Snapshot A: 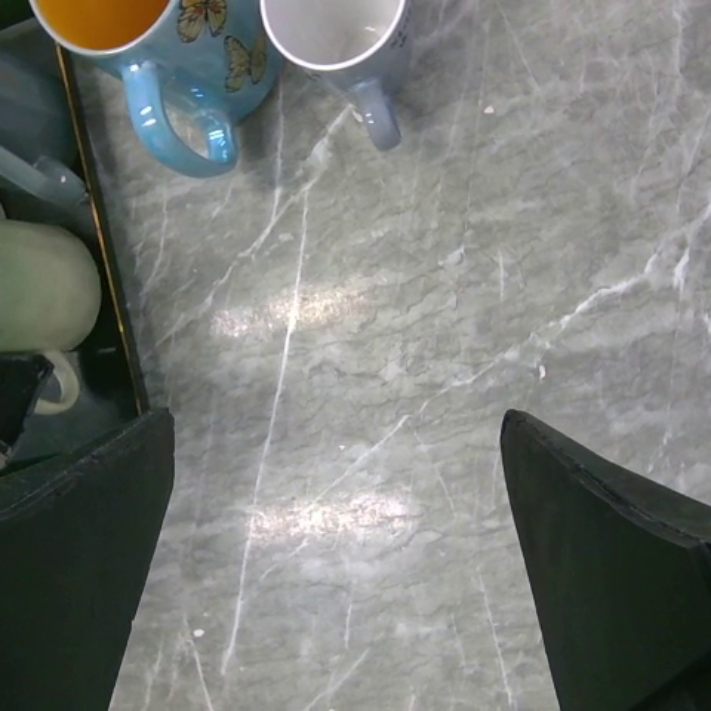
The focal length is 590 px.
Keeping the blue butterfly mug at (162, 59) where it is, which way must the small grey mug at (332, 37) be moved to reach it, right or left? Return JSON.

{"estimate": "left"}

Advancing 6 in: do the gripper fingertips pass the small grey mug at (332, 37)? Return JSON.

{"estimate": false}

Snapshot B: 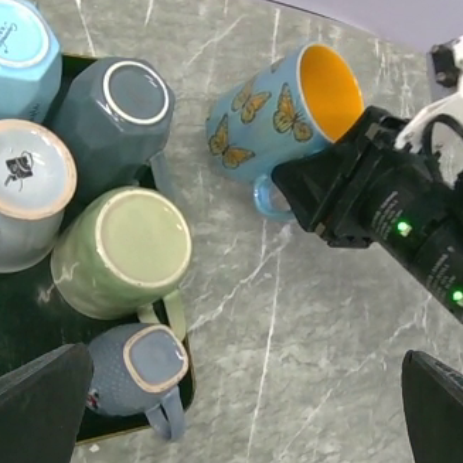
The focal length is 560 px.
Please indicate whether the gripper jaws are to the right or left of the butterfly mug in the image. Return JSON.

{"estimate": "left"}

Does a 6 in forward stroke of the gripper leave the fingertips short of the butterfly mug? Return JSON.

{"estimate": true}

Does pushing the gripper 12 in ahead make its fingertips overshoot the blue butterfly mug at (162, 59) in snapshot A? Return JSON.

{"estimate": true}

